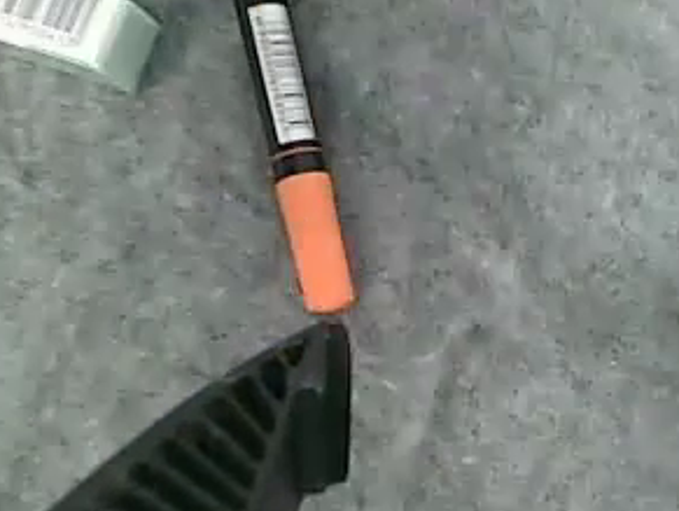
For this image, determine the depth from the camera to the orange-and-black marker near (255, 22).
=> 20.6 centimeters
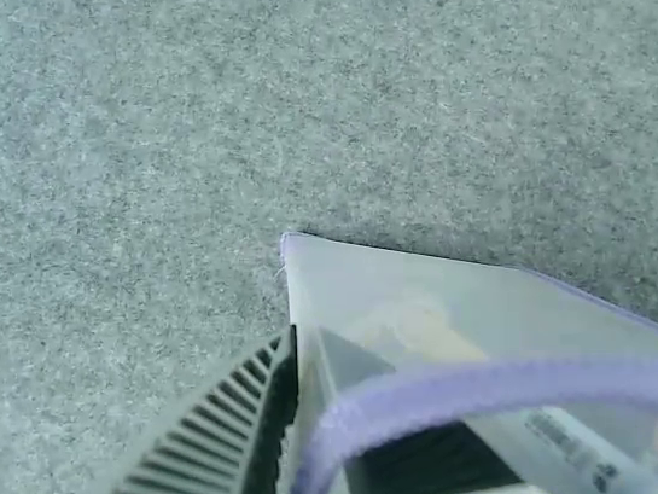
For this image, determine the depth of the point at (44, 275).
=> 28.5 centimeters
